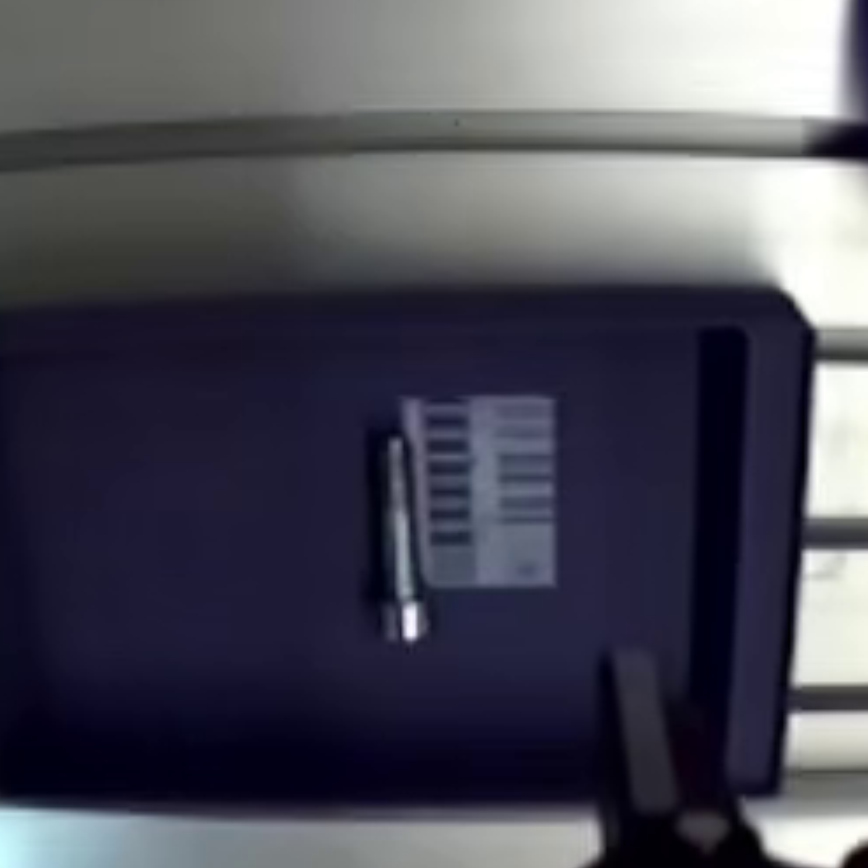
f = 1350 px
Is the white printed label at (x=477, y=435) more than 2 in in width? no
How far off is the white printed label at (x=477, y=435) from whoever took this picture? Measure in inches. Maybe 12.6 in.
